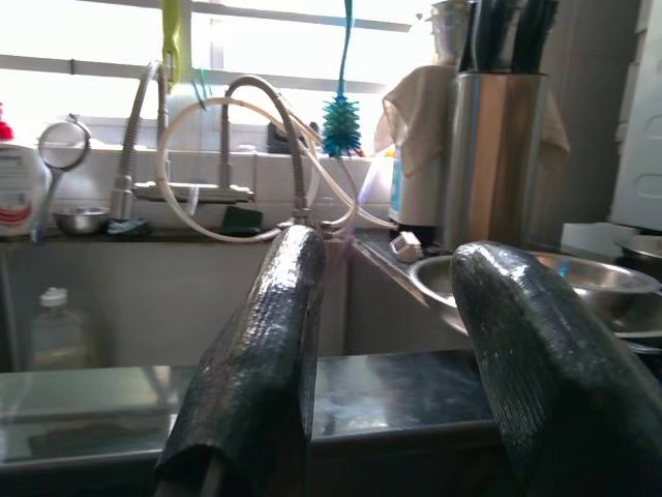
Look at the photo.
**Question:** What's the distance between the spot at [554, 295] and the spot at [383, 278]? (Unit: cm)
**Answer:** Roughly 46.0 cm.

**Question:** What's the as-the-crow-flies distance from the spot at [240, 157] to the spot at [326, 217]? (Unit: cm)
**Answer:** Roughly 17.6 cm.

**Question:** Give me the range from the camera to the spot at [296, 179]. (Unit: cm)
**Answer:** Roughly 56.1 cm.

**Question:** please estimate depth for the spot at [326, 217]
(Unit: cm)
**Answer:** Roughly 72.2 cm.

